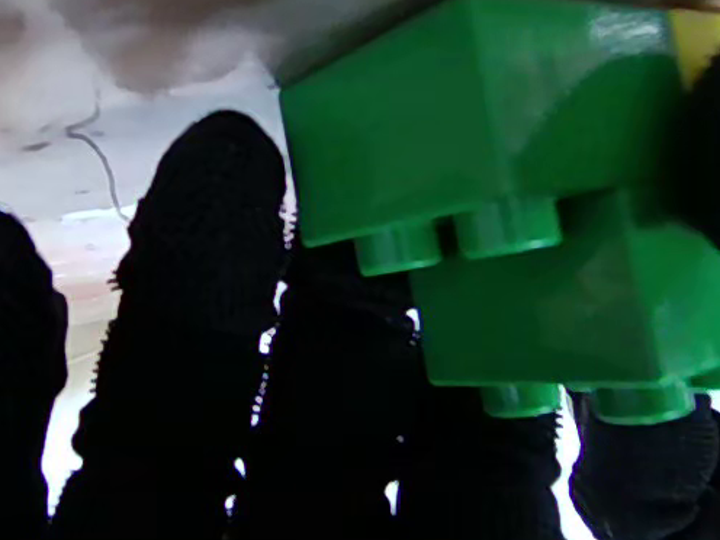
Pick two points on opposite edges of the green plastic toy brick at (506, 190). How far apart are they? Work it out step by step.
Real size ≈ 4.1 cm
Opposite edges: (445, 0), (571, 388)
Apparent size = √((571 - 445)² + (388 - 0)²) = 408 px
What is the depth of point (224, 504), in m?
0.094
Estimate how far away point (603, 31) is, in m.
0.079
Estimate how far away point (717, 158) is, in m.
0.074
